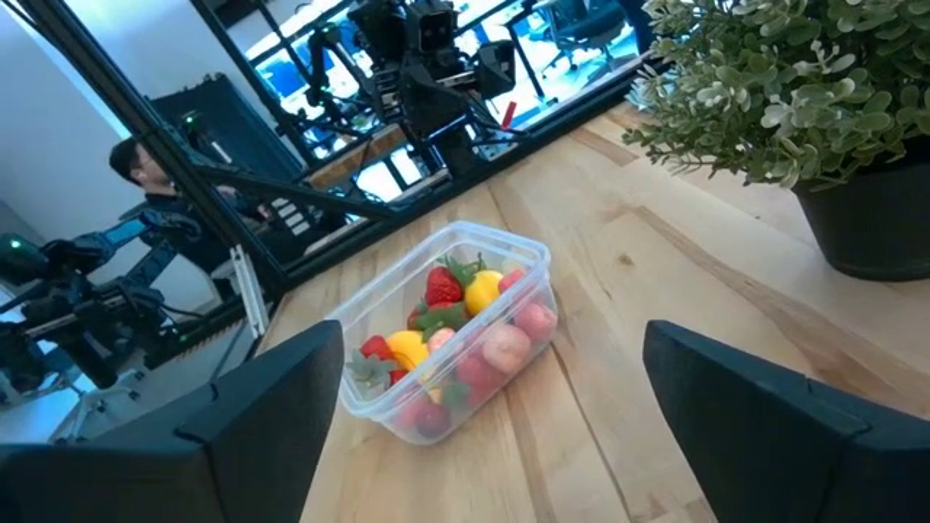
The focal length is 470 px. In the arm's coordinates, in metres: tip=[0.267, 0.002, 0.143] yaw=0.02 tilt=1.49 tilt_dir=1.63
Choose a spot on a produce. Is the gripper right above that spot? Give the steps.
Produce: at (506, 347)
Going straight down, the gripper lands: below the picture
Offset right in the picture ≈ -0.047 m
Offset up in the picture ≈ 0.171 m
Picture right, in the arm's axes = (cos(yaw), sin(yaw)) = (cos(0.02), sin(0.02)) = (1.000, 0.020)
Picture up, in the arm's axes = (-sin(yaw), cos(yaw)) = (-0.020, 1.000)
Move = offset right · picture right + offset up · picture up = -0.047 · (1.000, 0.020) + 0.171 · (-0.020, 1.000) = (-0.050, 0.170) m
New position = tip + move = (0.267, 0.002) + (-0.050, 0.170) = (0.217, 0.172) m
Distance to move = √((-0.050)² + 0.170²) = 0.177 m
Lined up (within 0.02 m)? 0.177 ≥ 0.02, so no
